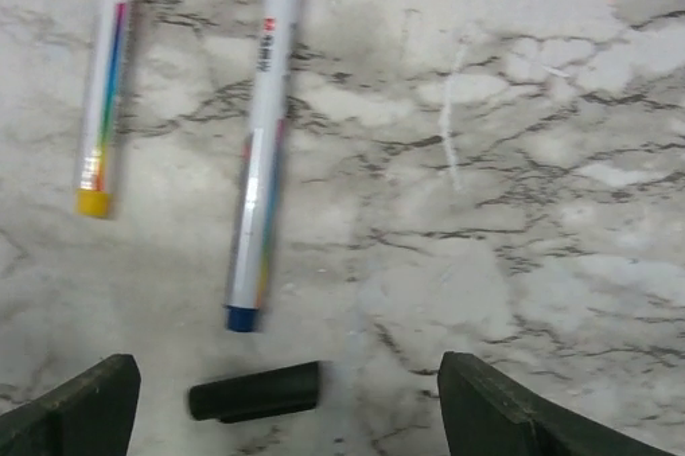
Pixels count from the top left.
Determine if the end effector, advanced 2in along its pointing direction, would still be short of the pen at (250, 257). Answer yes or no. No.
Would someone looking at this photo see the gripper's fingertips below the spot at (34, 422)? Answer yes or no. No.
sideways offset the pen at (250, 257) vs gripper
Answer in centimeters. Around 1.2cm left.
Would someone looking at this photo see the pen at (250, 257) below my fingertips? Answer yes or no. No.
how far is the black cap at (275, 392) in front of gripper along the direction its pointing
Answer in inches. 0.3in forward.
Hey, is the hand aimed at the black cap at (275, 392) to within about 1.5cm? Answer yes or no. No.
